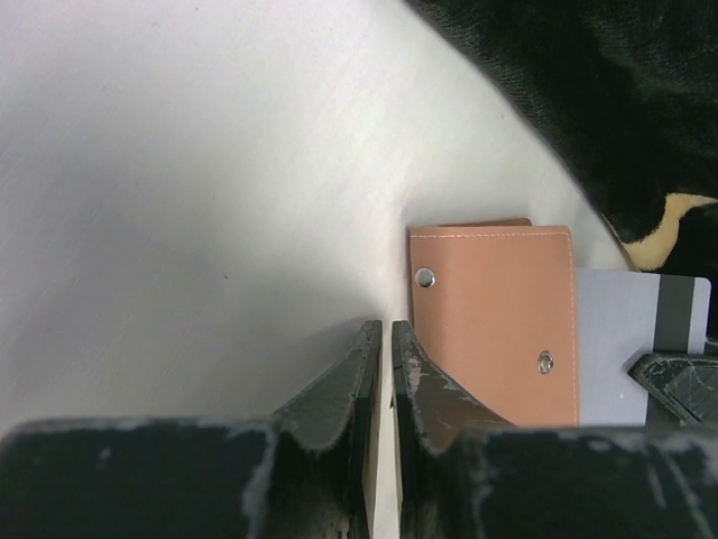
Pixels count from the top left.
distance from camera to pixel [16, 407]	4 inches
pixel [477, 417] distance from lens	3 inches
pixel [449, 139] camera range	7 inches
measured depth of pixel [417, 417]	3 inches
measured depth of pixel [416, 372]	4 inches
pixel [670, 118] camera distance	8 inches
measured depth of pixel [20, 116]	4 inches
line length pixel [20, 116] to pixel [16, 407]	2 inches
